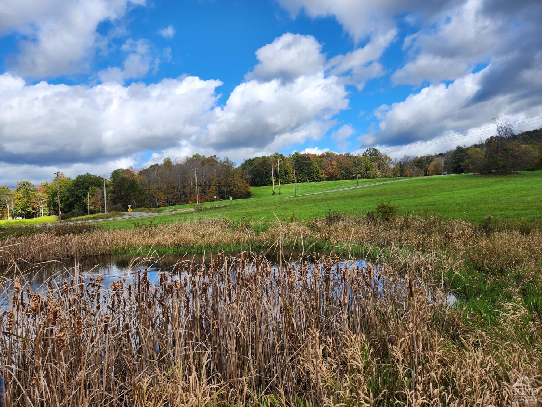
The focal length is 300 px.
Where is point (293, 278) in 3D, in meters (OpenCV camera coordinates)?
(0.28, 0.94, 3.76)

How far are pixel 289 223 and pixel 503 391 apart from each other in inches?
597

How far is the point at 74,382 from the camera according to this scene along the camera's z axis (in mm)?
2473

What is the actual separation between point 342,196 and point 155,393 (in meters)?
38.2

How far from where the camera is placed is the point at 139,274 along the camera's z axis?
151 inches

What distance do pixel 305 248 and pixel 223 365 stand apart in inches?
428

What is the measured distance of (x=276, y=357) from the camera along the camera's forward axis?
347cm

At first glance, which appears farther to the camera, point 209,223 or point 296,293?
point 209,223

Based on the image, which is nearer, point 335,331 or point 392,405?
point 392,405

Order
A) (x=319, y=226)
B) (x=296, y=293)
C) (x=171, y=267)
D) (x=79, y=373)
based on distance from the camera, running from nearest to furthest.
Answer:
(x=79, y=373) → (x=296, y=293) → (x=171, y=267) → (x=319, y=226)

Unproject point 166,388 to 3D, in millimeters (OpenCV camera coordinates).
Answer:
(-967, 1702, 2756)

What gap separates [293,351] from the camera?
3.70 metres

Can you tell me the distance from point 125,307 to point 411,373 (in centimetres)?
341

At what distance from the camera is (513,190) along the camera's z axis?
25.3 meters

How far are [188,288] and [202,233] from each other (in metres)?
12.0

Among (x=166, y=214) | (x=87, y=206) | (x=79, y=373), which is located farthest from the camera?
(x=87, y=206)

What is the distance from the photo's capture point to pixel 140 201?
68.9m

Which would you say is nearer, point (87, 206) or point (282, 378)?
point (282, 378)

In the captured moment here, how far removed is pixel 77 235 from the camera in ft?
50.7

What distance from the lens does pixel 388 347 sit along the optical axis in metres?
3.55

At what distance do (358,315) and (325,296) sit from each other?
79cm

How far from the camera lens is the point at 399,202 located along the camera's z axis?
90.8ft

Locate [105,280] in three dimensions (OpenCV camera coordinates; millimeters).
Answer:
(-4569, 2117, 8266)
